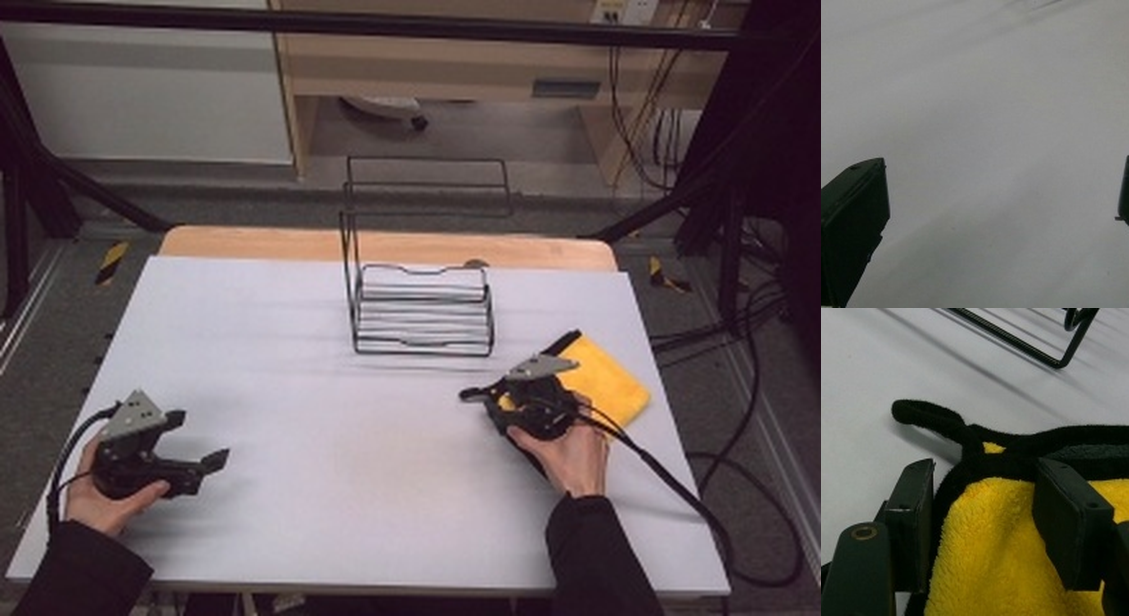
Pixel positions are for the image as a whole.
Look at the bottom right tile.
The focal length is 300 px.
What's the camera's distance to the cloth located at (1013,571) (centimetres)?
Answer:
8.8
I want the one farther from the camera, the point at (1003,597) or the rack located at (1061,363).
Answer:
rack located at (1061,363)
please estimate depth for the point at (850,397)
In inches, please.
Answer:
5.3
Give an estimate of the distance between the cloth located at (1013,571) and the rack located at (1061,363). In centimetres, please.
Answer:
11.0
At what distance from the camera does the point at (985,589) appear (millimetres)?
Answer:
84
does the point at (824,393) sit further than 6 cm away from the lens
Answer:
Yes.
